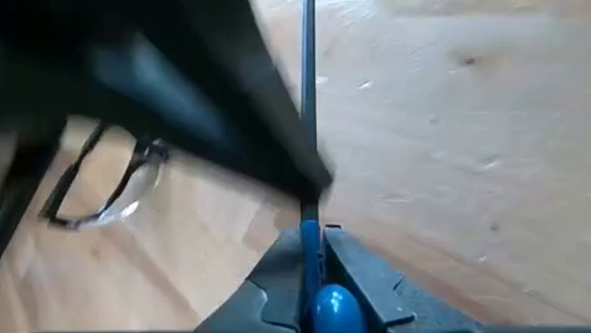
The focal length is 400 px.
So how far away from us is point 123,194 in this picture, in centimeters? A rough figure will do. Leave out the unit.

33

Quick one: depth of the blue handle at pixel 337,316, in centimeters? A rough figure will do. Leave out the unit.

7

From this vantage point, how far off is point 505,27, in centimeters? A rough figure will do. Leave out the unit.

17

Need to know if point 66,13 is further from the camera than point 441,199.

No.

